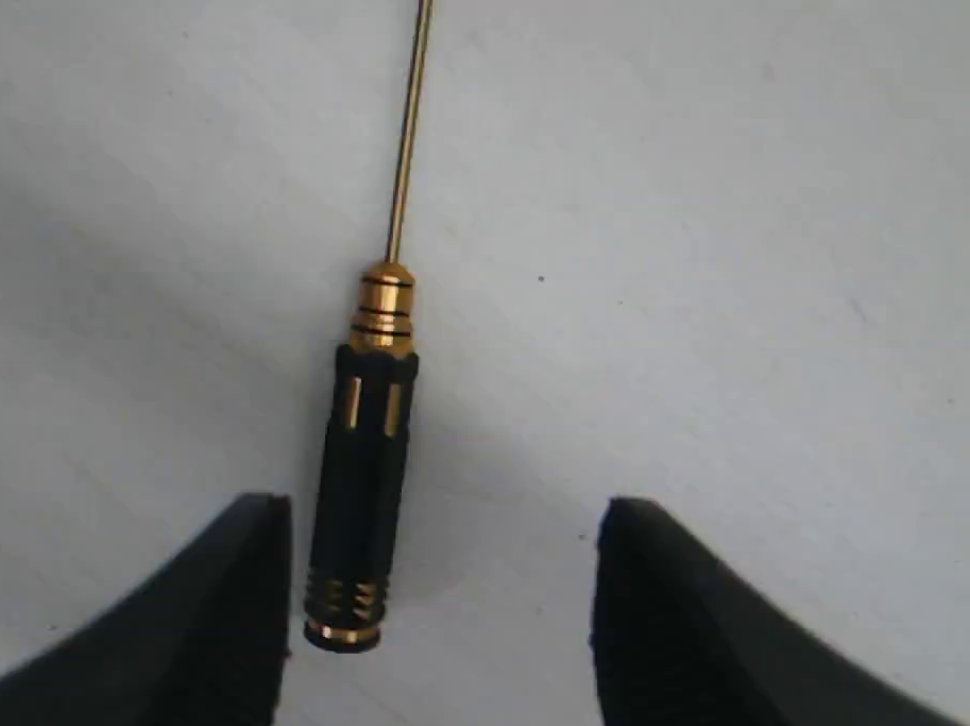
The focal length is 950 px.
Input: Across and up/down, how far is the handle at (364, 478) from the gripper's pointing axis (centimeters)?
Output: Go 1.7 cm left and 3.2 cm down.
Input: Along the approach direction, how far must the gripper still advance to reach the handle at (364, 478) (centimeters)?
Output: About 8.1 cm along the axis.
